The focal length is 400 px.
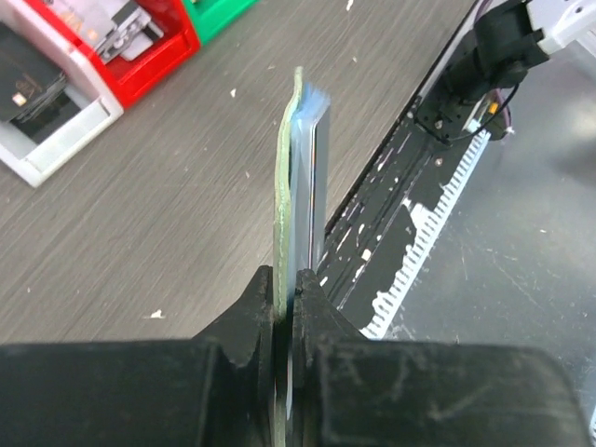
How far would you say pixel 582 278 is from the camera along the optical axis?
2.022 ft

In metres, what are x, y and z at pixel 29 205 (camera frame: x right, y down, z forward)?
(-0.279, -0.019, 0.407)

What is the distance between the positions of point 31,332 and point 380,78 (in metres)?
0.53

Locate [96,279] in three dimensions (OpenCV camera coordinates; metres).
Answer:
(-0.211, 0.059, 0.414)

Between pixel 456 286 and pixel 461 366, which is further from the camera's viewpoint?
pixel 456 286

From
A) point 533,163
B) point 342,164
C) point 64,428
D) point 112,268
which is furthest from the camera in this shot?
point 533,163

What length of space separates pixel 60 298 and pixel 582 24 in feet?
2.02

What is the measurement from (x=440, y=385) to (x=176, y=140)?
1.556 ft

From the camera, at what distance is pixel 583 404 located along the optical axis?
1.880ft

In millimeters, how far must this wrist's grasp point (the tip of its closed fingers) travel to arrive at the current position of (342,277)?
357

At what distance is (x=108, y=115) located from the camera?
41.6cm

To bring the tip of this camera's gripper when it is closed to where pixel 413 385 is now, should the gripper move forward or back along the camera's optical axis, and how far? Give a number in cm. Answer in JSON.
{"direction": "back", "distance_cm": 11.7}

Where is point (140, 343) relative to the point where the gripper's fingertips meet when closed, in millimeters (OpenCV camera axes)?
(-7, -8, -115)

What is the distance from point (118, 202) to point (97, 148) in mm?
65

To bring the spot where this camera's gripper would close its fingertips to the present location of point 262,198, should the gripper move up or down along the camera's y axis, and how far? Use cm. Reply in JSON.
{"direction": "up", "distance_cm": 4.9}

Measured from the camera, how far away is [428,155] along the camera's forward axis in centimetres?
57.1

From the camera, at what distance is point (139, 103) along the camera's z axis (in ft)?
1.51

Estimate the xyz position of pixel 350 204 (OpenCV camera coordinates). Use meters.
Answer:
(0.067, -0.025, 0.521)

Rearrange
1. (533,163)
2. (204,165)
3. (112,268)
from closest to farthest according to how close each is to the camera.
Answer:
(112,268) → (204,165) → (533,163)

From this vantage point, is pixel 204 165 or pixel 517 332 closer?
pixel 204 165

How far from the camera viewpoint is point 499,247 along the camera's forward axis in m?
0.58

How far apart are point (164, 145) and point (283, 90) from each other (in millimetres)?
170

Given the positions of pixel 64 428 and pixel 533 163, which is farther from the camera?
pixel 533 163

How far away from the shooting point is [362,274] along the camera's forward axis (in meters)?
0.51

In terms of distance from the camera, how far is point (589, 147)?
67.5 centimetres

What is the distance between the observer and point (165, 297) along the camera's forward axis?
432 millimetres

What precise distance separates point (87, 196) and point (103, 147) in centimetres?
5.8
